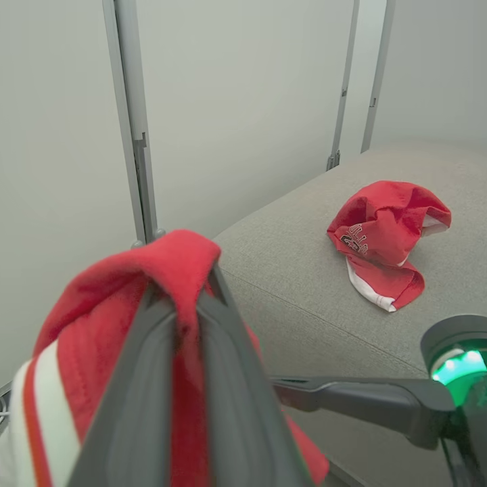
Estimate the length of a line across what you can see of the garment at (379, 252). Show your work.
True span ≈ 16.6 cm
Endpoints: (356, 288), (423, 187)
Span in the image = √((423 - 356)² + (288 - 187)²) = 121 px
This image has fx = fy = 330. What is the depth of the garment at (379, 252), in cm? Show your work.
Depth = focal length · true span / span in the image = 330 · 16.6 / 121 = 45.3 cm
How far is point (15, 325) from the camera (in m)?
0.662
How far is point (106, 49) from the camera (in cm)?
64.1
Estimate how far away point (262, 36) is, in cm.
93.4
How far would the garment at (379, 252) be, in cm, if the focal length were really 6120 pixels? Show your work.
Depth = focal length · true span / span in the image = 6120 · 16.6 / 121 = 839.6 cm
